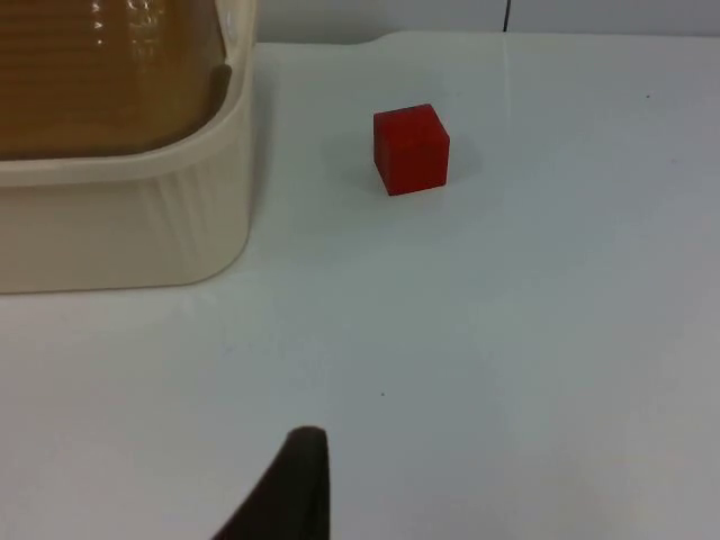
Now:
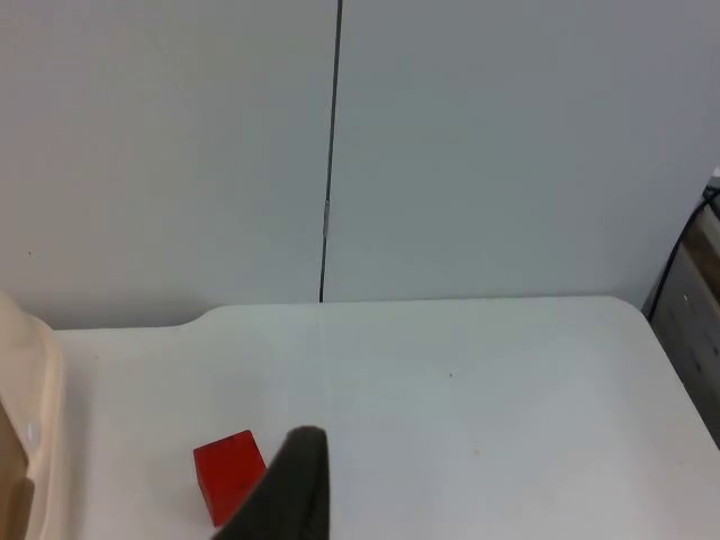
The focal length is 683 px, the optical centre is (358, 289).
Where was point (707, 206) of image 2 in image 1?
out of view
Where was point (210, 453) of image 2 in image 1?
[392, 117]
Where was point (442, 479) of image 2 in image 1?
[634, 181]
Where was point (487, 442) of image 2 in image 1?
[689, 155]
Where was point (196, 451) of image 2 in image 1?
[377, 116]
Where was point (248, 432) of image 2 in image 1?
[429, 106]
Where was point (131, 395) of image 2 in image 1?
[310, 94]
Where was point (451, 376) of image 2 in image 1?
[650, 99]
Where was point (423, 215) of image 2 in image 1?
out of view
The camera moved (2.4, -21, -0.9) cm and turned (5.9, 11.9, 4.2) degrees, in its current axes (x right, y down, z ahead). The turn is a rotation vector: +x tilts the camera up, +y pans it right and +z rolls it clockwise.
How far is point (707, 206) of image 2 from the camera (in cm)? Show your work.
Same point in image 1: out of view, so can't triangulate
Depth ≈ 96.6 cm
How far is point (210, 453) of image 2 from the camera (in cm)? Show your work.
Same point in image 1: (392, 117)
Lens distortion: small
Without the rotation = (392, 117) rotated by (-5.9, -11.9, -4.2) degrees = (240, 192)
Shift in y = 192 - 453 = -261 px
Pixels from centre = 192 - 289 = -97 px
Depth = (focal length · move down - pixels from centre · move ahead) / shift = (683 · (-21) - (-97) · (-0.9)) / (-261) = (-14343 - 87.3) / (-261) = -14430.3 / (-261) = 55.3 cm
